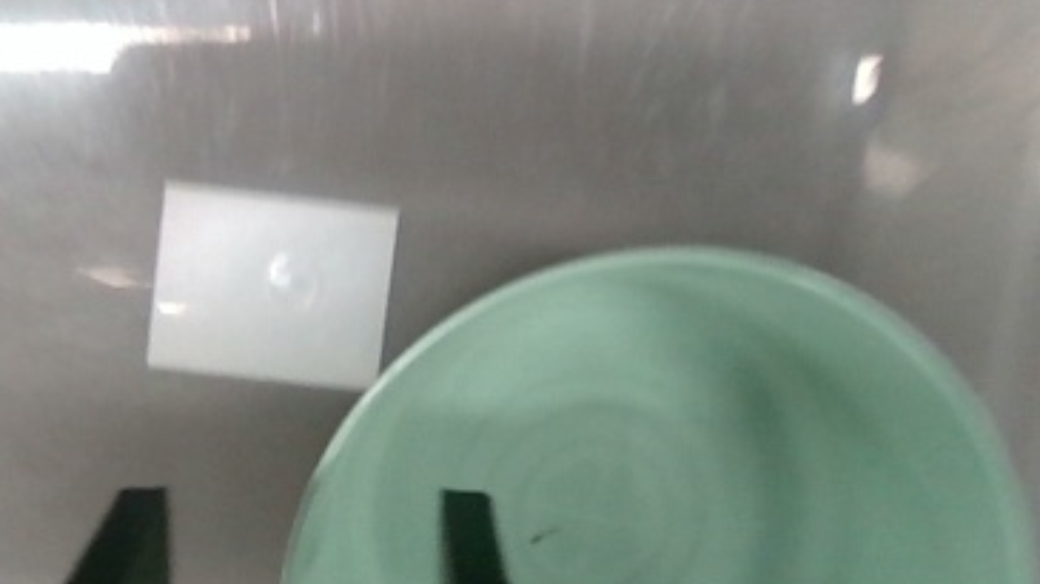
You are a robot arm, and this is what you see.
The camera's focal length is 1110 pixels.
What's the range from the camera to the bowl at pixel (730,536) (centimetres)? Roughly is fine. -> Depth: 22 cm.
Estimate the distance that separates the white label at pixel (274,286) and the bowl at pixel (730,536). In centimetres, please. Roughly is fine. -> Estimated: 11 cm.
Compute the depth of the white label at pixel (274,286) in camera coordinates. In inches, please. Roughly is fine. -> It's about 8 in away.
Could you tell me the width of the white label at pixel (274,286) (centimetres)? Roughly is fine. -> The white label at pixel (274,286): about 4 cm.
